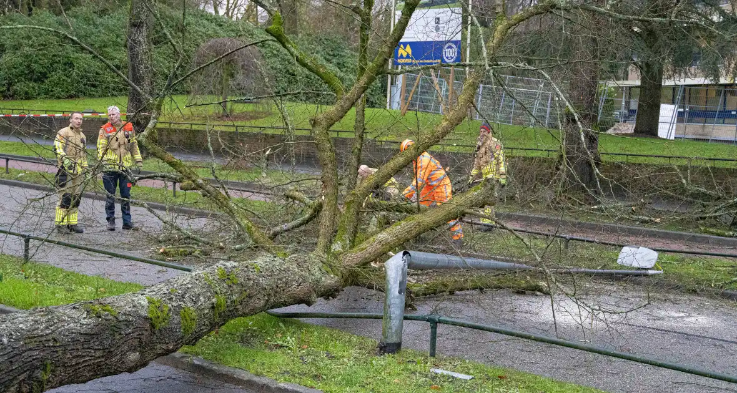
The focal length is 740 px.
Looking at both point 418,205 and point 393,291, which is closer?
point 393,291

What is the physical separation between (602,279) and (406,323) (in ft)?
10.5

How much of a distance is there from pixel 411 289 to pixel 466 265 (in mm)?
624

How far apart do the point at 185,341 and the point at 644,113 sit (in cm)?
2271

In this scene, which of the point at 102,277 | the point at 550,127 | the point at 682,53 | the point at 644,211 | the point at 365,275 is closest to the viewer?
the point at 365,275

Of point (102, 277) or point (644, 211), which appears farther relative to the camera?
point (644, 211)

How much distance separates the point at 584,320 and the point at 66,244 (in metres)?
5.51

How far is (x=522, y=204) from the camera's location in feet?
37.8

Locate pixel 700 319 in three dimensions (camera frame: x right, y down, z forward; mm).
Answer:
(3559, 1316, 7965)

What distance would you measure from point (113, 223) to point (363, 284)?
5.92 meters

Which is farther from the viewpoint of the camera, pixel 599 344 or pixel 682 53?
pixel 682 53

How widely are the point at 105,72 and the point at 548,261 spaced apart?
56.3ft

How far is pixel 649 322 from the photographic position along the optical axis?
7.78m

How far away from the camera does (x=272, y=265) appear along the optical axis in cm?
620

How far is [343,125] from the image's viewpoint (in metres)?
25.2

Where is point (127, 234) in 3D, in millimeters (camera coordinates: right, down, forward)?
(-3750, 587, 11539)

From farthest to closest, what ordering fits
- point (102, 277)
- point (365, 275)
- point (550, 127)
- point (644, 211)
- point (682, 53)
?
point (682, 53), point (644, 211), point (550, 127), point (102, 277), point (365, 275)

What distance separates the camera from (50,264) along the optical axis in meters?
9.27

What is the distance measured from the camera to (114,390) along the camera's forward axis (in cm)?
537

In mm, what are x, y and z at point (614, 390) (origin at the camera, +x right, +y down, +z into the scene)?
(1849, 1460, 5574)

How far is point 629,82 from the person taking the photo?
42781 mm

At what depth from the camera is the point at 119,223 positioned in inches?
503

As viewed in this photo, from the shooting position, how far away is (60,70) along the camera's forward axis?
3284 cm
